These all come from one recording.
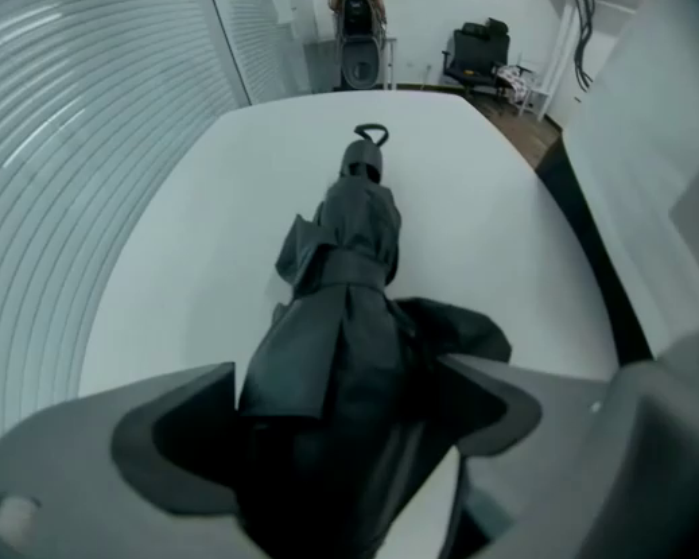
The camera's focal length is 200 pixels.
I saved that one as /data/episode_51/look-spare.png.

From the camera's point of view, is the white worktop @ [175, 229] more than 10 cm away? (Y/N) Y
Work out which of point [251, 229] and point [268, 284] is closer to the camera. Point [268, 284]
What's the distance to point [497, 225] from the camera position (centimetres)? Approx. 21.7 cm
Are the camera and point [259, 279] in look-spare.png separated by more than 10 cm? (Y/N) Y
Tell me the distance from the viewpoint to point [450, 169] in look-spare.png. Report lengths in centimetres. Approx. 26.3 cm
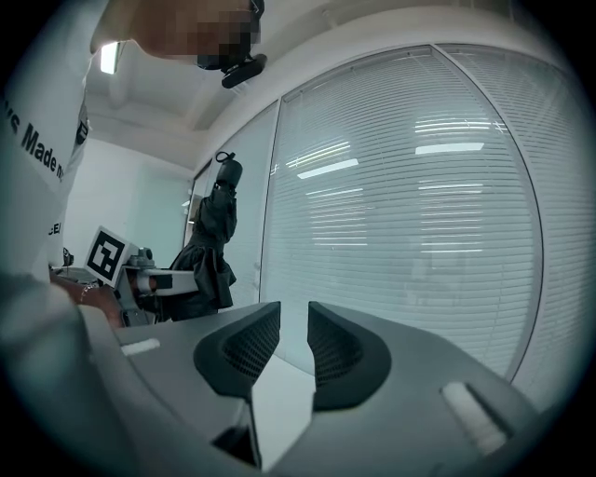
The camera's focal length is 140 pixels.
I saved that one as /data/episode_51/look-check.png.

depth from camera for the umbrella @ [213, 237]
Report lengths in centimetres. Approx. 20.1 cm
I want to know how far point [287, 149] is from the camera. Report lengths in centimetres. Approx. 76.0 cm
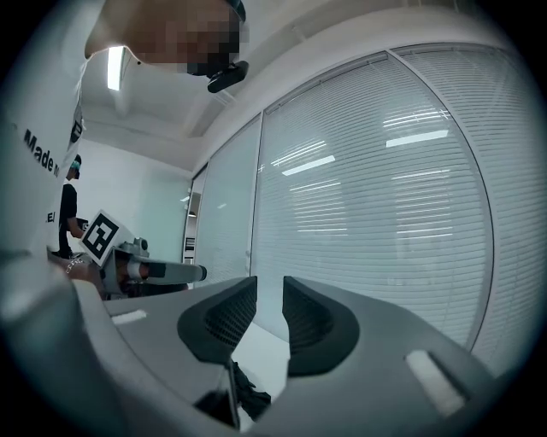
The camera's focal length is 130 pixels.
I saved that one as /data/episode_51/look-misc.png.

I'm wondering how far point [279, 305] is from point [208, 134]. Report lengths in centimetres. Approx. 353.8 cm
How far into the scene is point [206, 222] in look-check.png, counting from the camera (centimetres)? Approx. 19.5 cm
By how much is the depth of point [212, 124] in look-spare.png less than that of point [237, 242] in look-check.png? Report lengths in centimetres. 51.9 cm
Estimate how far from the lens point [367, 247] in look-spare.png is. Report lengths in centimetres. Approx. 12.3 cm
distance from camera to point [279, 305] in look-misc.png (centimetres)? Approx. 62.9 cm
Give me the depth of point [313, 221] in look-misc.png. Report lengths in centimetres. Approx. 60.4 cm
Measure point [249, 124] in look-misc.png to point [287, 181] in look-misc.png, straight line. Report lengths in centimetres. Approx. 108.1 cm
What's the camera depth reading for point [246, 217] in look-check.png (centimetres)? Approx. 89.4 cm
